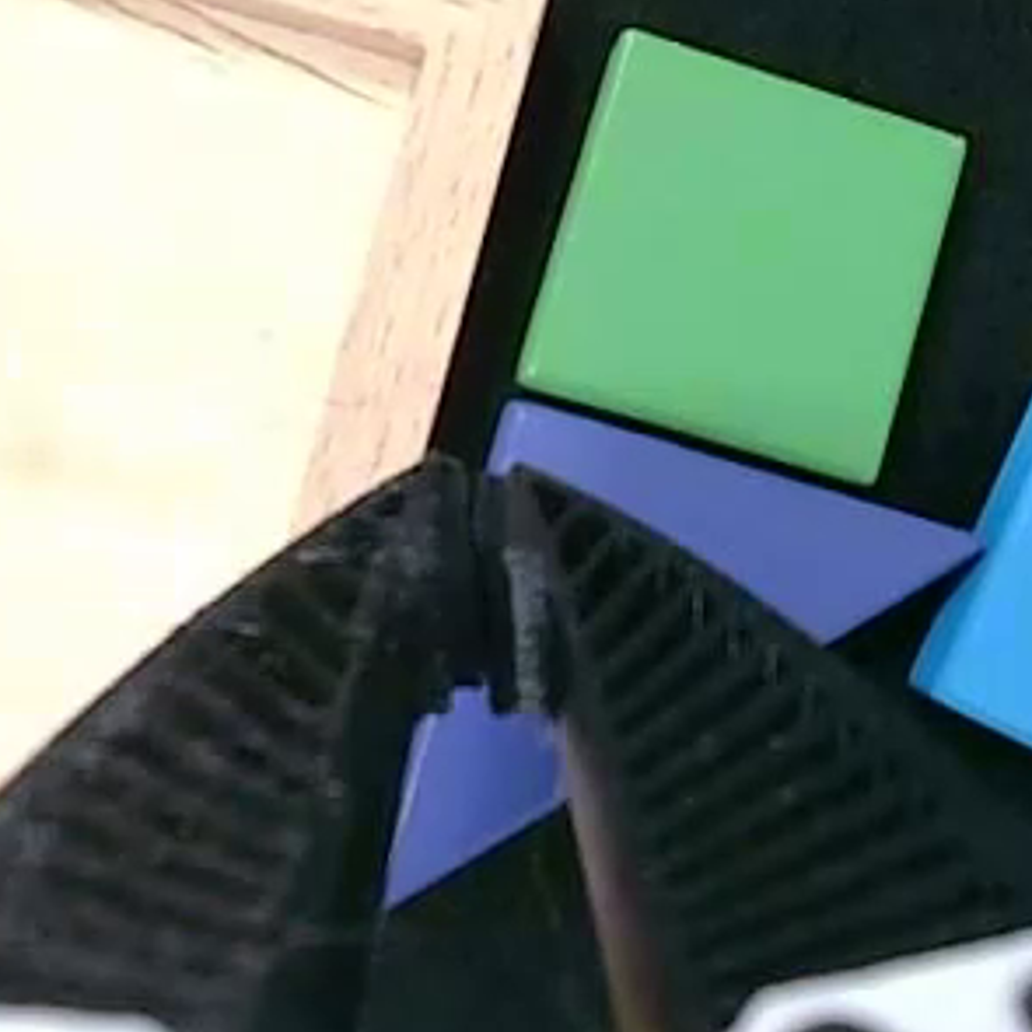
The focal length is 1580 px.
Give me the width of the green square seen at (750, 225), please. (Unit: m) Approx. 0.035 meters
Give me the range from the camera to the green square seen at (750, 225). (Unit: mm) Approx. 150 millimeters
